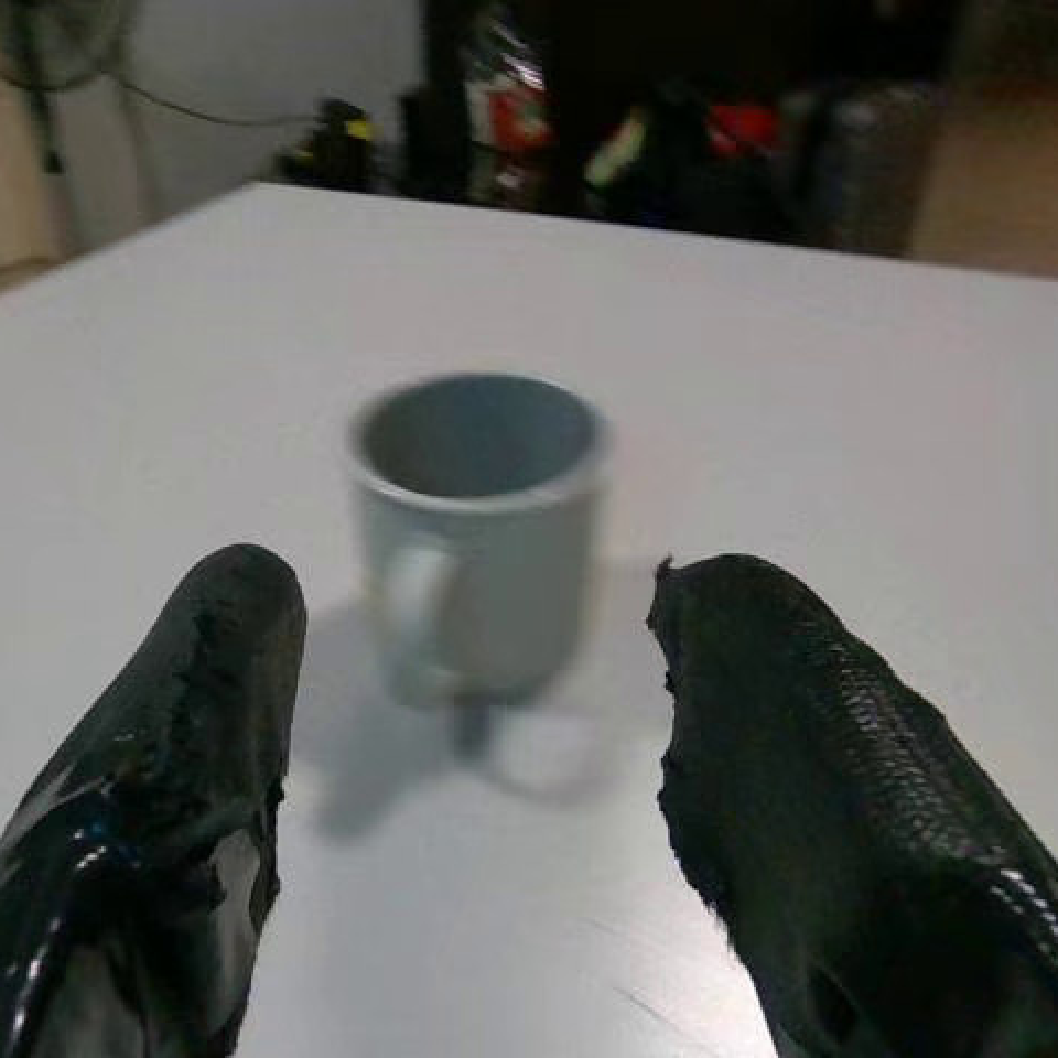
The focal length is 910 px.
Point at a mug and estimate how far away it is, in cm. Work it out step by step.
Location: (455, 622)
Opposite edges: (363, 541), (592, 534)
Apparent size = √((592 - 363)² + (541 - 534)²) = 229 px
True size ≈ 6.0 cm
Depth = focal length · true size / apparent size = 910 · 6.0 / 229 = 23.8 cm
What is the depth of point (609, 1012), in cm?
17.7
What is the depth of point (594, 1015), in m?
0.177
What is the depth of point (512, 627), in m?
0.239
